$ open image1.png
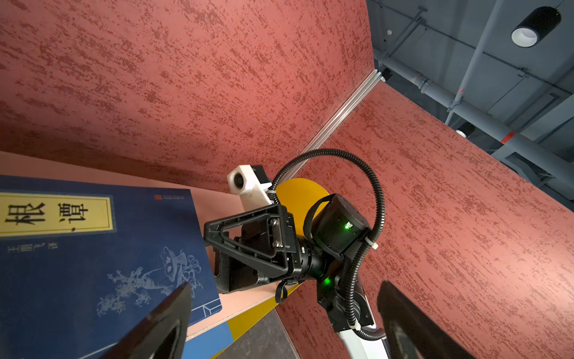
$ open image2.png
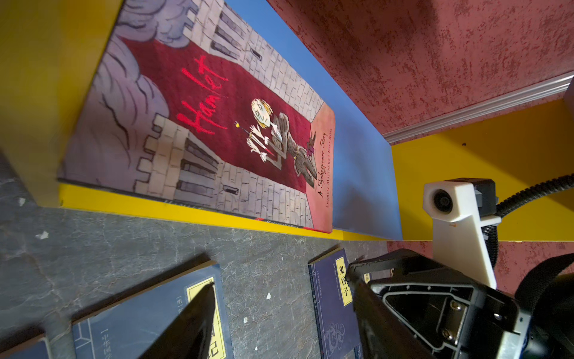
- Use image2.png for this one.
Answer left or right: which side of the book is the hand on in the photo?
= right
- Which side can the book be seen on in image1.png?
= left
